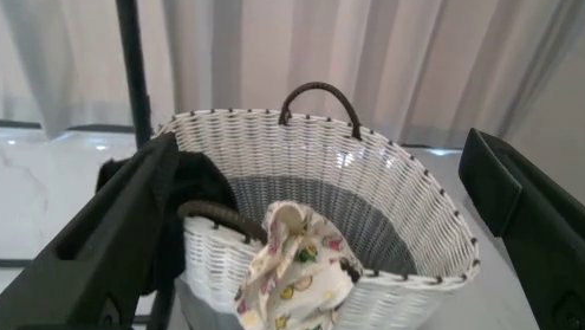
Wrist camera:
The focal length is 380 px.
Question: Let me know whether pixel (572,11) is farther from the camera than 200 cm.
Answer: Nope.

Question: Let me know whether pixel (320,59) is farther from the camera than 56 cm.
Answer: Yep.

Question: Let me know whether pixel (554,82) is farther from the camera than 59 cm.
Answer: Yep.

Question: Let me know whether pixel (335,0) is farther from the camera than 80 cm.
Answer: Yep.

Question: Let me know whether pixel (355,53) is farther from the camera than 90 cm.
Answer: Yep.

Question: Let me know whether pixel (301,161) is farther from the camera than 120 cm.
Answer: Nope.

